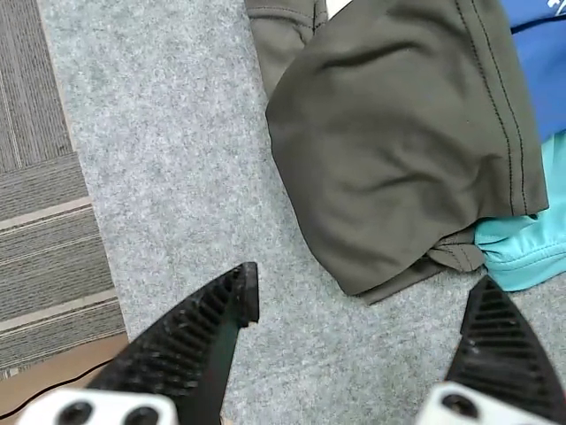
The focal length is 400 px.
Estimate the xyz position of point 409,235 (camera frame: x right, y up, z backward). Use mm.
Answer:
(81, -16, -239)

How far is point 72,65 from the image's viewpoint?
29.9cm

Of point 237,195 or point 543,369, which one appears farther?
point 237,195

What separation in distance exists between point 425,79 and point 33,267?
1201 mm

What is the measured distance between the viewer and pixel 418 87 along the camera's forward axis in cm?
21.4

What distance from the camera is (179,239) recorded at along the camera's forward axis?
0.283m

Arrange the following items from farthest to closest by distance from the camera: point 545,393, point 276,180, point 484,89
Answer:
point 276,180 → point 484,89 → point 545,393

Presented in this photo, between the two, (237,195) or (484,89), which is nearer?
(484,89)

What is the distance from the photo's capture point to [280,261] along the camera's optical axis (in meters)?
0.279

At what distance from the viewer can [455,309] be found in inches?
10.65

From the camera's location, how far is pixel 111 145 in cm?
29.2

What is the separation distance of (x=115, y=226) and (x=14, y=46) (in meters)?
1.209

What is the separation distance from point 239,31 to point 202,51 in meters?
0.030

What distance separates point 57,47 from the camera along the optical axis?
0.988 feet

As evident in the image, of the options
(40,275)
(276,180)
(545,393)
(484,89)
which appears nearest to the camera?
(545,393)

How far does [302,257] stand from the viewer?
0.915 ft

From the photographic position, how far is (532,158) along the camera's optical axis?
0.212 metres

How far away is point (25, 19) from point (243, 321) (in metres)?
1.418

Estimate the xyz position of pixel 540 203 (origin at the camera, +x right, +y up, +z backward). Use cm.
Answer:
(14.7, 0.3, -22.1)

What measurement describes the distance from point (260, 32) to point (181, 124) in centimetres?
8.4

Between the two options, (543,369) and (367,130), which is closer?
(543,369)

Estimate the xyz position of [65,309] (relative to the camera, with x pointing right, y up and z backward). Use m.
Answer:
(-0.566, -0.278, -1.108)

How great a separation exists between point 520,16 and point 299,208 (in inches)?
6.69
